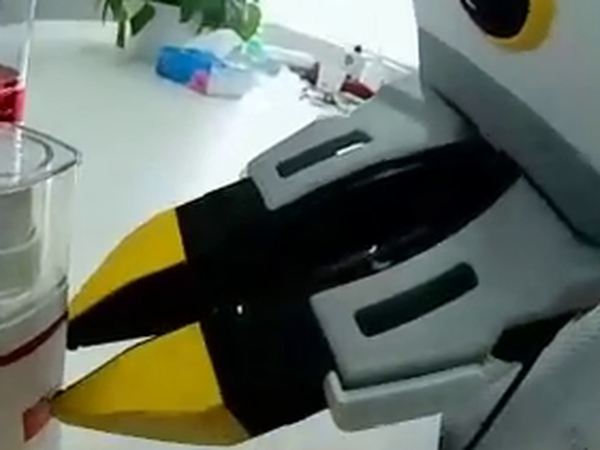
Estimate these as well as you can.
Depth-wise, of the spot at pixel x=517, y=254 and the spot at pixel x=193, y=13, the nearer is the spot at pixel x=517, y=254.
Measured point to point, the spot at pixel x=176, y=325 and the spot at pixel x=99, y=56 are 32.8 inches apart.
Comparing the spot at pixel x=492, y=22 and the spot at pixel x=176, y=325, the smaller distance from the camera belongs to the spot at pixel x=492, y=22.
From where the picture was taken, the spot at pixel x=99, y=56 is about 30.7 inches away.
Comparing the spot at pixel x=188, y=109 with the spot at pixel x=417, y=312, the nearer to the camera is the spot at pixel x=417, y=312.
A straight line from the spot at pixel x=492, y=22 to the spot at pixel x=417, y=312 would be 2.4 inches long.
